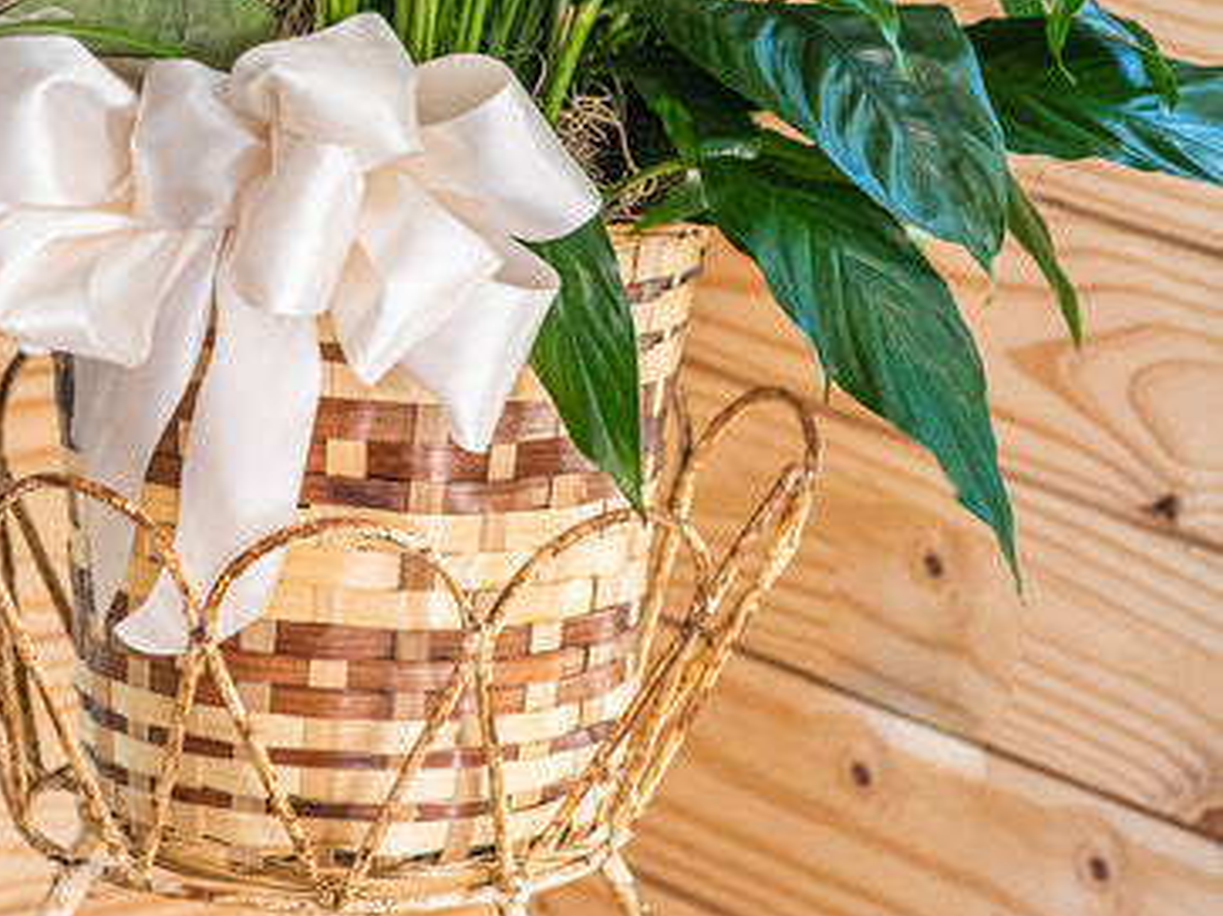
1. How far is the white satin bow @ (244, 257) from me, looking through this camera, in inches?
60.6 inches
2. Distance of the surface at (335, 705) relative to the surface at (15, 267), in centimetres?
19.0 centimetres
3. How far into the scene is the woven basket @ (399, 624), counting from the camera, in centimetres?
159.4 centimetres
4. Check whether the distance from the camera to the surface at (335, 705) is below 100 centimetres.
no
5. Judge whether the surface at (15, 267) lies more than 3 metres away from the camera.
no
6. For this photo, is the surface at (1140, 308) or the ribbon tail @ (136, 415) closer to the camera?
the ribbon tail @ (136, 415)
